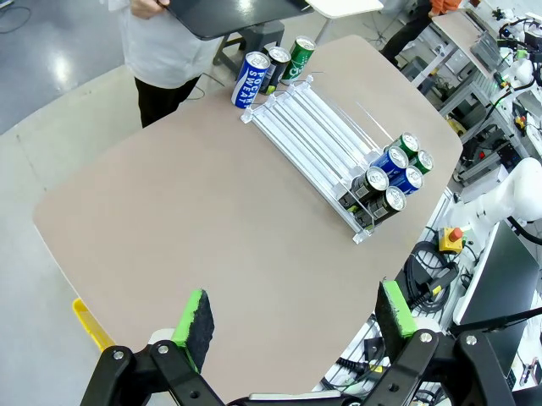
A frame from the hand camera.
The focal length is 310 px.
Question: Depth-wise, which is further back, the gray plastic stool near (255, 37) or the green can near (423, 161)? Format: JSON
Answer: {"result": "gray plastic stool"}

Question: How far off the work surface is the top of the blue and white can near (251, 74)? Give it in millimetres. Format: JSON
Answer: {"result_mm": 128}

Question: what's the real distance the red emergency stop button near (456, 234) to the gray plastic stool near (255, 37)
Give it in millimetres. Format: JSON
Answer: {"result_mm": 1456}

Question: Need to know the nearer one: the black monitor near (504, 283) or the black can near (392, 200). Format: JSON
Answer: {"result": "black can"}

